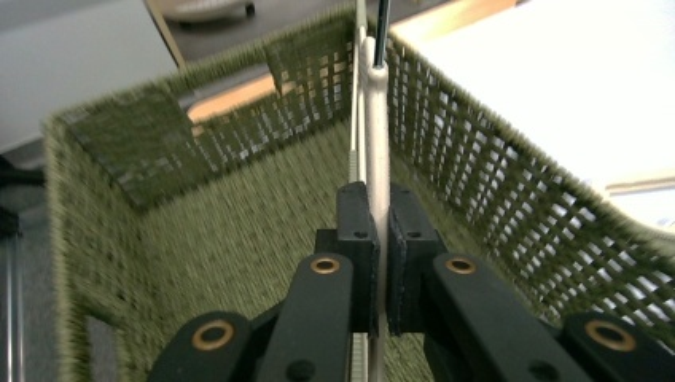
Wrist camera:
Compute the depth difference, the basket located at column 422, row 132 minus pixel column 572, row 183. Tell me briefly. Something like 110 mm.
